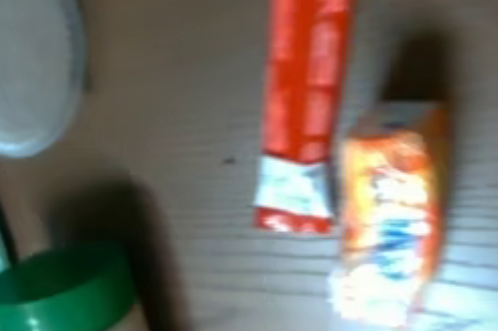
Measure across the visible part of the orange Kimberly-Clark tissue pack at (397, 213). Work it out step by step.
Real size ≈ 3.3 cm
Endpoints: (342, 209), (439, 217)
Size in pixels = √((439 − 342)² + (217 − 209)²) = 97 px
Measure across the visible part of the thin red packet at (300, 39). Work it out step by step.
Real size ≈ 2.9 cm
Endpoints: (270, 38), (347, 42)
Size in pixels = √((347 − 270)² + (42 − 38)²) = 77 px
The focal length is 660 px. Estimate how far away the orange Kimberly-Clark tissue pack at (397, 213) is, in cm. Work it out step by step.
Distance from the camera = focal length × real size / size in pixels = 660 × 3.3 / 97 = 22.5 cm
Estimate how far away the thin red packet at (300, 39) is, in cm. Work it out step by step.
Distance from the camera = focal length × real size / size in pixels = 660 × 2.9 / 77 = 24.9 cm
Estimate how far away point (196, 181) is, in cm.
30.0
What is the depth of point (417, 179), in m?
0.214
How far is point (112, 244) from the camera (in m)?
0.322
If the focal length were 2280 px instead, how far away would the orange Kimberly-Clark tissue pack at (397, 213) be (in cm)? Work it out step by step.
Distance from the camera = focal length × real size / size in pixels = 2280 × 3.3 / 97 = 77.6 cm
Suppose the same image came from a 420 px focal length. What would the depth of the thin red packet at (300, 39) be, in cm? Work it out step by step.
Distance from the camera = focal length × real size / size in pixels = 420 × 2.9 / 77 = 15.8 cm
